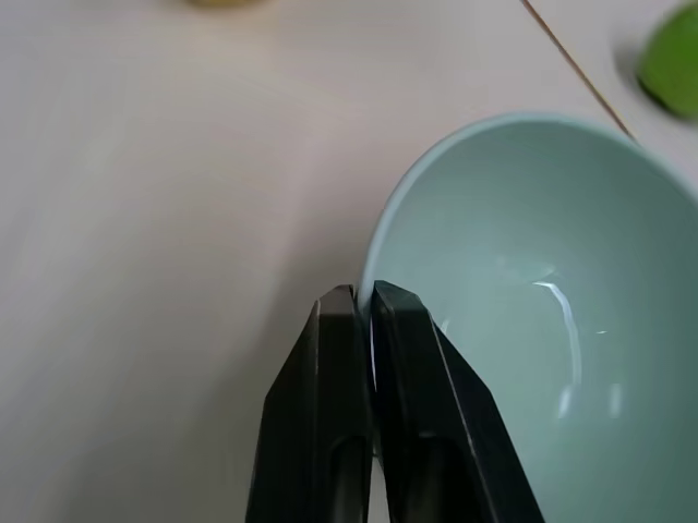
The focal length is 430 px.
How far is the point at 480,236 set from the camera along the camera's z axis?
133mm

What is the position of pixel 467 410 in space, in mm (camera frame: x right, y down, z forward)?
(18, 22, 62)

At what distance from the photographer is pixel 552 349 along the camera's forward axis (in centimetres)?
14.2

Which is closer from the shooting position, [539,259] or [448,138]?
[448,138]

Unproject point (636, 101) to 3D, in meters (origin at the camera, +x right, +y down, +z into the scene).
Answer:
(0.171, -0.093, 0.248)

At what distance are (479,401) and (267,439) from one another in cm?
3.2

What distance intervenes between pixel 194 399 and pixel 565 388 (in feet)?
0.396

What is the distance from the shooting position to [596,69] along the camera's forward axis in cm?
25.2

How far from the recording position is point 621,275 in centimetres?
13.8

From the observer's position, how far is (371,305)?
84 millimetres

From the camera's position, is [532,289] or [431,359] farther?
[532,289]

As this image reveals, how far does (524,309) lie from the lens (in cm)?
14.2

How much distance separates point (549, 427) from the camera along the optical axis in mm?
137

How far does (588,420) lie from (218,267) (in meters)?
0.134

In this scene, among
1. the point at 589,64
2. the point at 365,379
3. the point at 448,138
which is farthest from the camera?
the point at 589,64

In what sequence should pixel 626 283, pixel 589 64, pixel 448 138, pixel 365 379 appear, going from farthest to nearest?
pixel 589 64 → pixel 626 283 → pixel 448 138 → pixel 365 379

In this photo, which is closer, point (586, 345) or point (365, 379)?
point (365, 379)

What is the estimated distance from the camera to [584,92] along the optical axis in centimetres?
24.3

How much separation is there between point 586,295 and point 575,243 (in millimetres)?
19

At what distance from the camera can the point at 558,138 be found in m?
0.111

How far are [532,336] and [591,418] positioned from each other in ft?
0.103

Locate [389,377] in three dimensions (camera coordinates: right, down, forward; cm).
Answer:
(0.7, 1.9, 6.9)

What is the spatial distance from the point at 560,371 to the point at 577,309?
0.070ft
